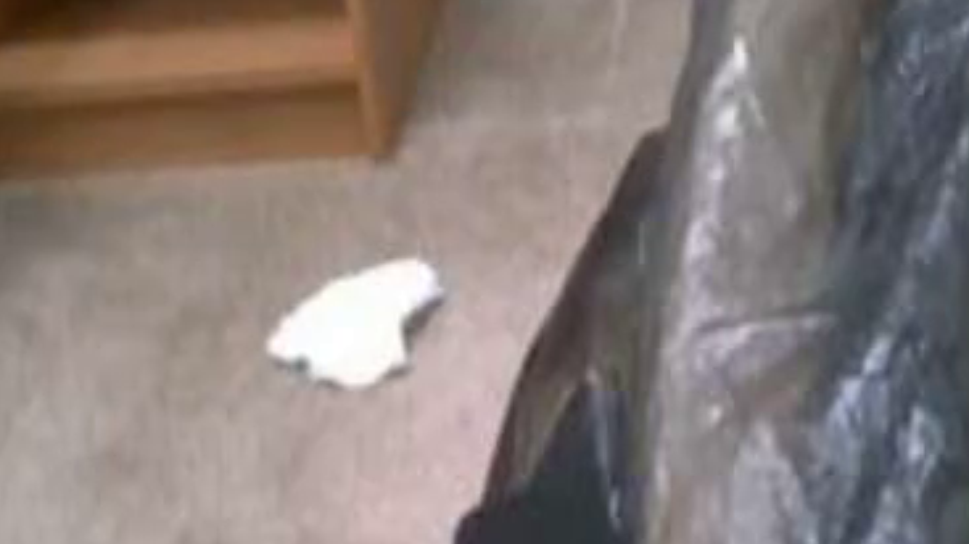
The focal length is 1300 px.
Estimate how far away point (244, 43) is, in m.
1.13
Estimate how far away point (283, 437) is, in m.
0.85
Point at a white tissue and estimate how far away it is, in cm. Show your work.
Location: (347, 328)
Edges: (292, 366), (439, 284)
Size in pixels = sqrt((439 - 292)**2 + (366 - 284)**2) = 168 px
Real size ~ 11.4 cm
Distance from the camera = focal length * real size / size in pixels = 1300 * 11.4 / 168 = 88.2 cm
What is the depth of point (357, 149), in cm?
111.1
